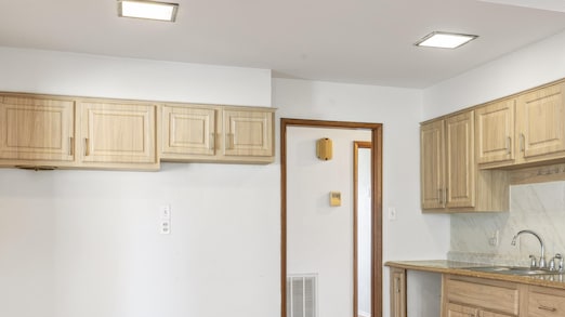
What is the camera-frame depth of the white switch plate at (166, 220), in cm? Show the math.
Opposite edges: (165, 204), (165, 234)
Physical size across the view ≈ 22.3 cm
Size in the image = 234 - 204 = 30 px
Focal length ≈ 640 px
Distance from the camera = focal length × physical size / size in the image = 640 × 22.3 / 30 = 475.7 cm
